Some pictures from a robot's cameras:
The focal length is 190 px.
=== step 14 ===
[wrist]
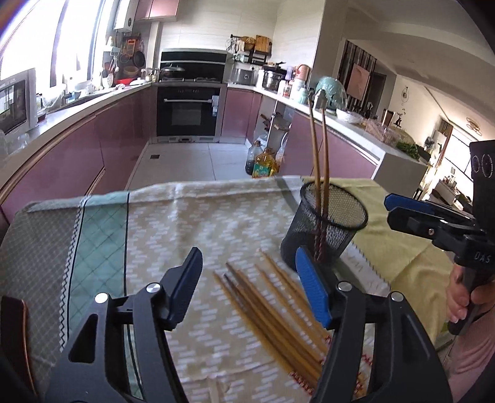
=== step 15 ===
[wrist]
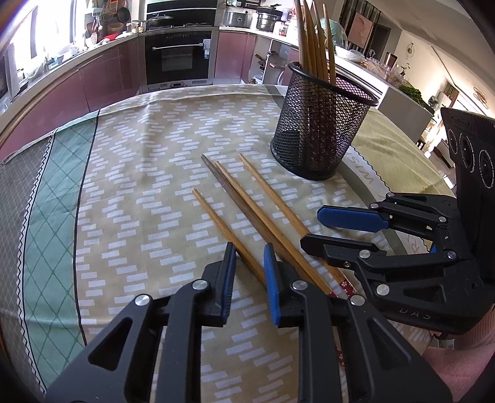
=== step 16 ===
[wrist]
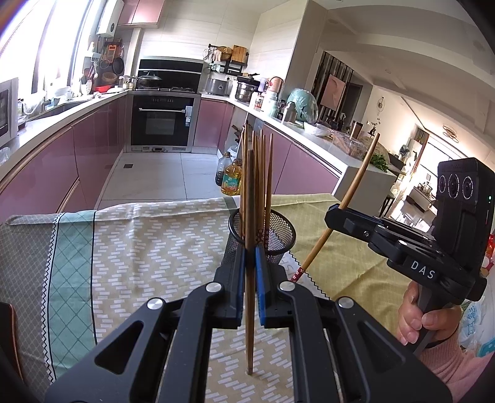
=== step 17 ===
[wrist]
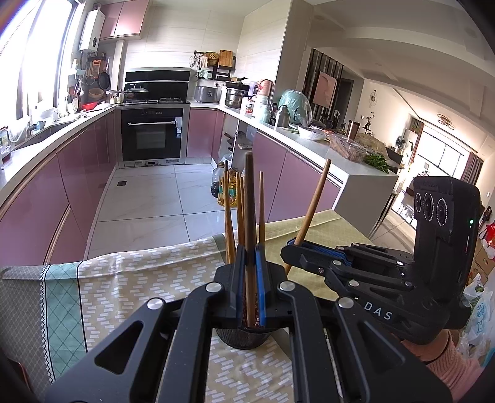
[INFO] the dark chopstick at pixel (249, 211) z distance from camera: 4.6 in
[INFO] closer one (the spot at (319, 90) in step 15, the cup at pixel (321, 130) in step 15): the spot at (319, 90) in step 15
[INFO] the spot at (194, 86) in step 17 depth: 86.3 in
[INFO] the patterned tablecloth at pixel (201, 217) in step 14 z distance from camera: 10.9 in
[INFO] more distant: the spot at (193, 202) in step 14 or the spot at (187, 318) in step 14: the spot at (193, 202) in step 14
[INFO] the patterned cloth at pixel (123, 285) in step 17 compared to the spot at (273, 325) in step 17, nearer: the spot at (273, 325) in step 17
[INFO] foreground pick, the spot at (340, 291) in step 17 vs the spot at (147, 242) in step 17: the spot at (340, 291) in step 17
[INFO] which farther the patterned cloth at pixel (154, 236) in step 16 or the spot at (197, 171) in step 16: the spot at (197, 171) in step 16
